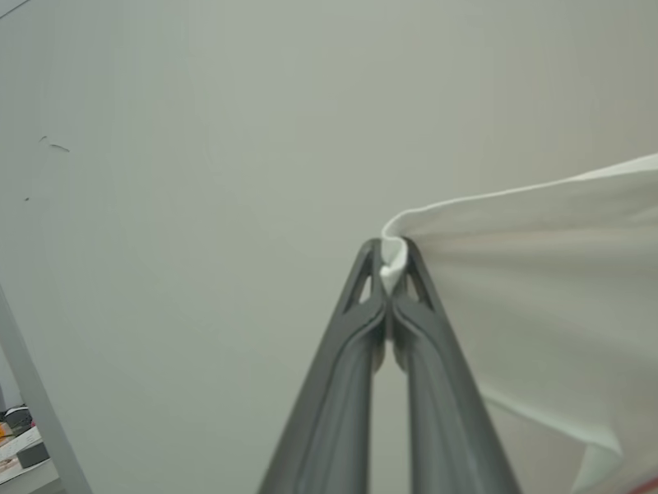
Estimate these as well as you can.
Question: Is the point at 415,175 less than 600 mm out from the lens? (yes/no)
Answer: Yes

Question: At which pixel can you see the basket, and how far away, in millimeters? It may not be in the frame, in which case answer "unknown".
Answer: unknown

